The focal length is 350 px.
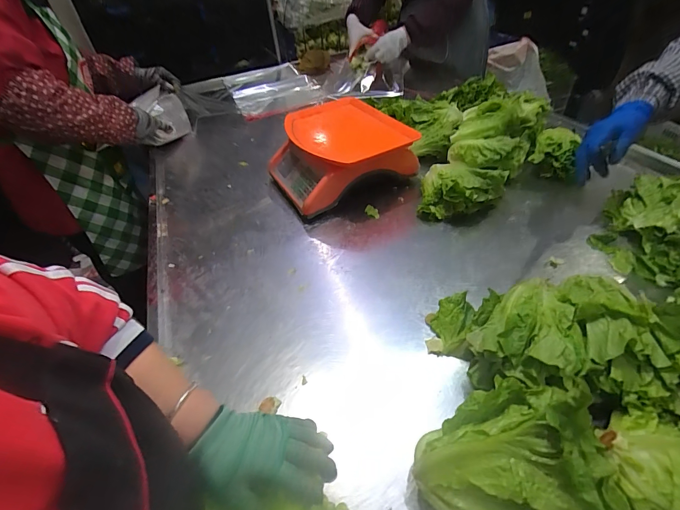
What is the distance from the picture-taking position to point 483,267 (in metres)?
0.635

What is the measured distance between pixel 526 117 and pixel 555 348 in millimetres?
637

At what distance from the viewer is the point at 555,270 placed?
2.001 ft

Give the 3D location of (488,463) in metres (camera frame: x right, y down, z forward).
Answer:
(0.136, 0.190, 0.321)

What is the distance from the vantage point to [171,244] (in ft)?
2.482

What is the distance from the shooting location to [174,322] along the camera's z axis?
59.9cm

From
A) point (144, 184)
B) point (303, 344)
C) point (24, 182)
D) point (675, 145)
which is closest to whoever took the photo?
point (303, 344)

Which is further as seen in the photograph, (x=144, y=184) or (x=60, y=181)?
(x=144, y=184)

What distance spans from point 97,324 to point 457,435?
36.7 cm

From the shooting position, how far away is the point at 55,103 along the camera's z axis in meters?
0.681

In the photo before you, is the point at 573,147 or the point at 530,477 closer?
the point at 530,477

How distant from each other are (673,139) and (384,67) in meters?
1.651

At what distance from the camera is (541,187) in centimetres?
80.3

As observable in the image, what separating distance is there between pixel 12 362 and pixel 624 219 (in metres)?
0.833

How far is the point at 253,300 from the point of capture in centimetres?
61.1

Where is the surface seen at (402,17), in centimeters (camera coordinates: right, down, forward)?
(24.8, -93.9, 138.7)

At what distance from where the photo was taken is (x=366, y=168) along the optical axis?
0.740m

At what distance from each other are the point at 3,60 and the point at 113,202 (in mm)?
450

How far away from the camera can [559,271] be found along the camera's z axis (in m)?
0.608

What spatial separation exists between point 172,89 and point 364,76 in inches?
26.10

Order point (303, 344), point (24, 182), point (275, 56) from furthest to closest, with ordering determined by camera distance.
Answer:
point (275, 56), point (24, 182), point (303, 344)

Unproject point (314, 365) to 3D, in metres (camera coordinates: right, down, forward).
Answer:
(-0.037, 0.163, 0.520)

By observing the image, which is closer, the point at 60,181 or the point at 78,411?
the point at 78,411
